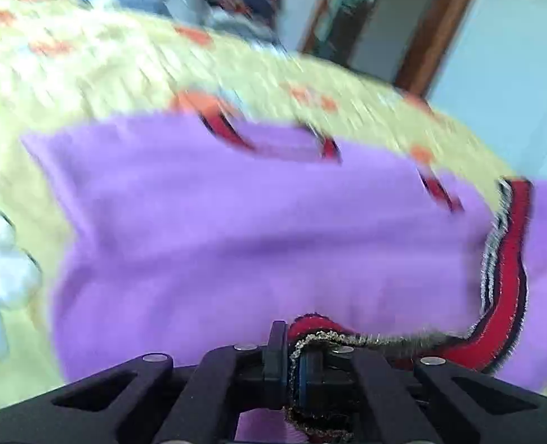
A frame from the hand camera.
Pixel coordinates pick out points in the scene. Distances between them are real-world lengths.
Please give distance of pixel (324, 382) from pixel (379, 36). about 171.7 inches
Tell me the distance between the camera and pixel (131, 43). about 24.6 inches
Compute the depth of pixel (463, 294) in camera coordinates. about 12.9 inches
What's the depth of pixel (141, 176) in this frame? about 12.6 inches
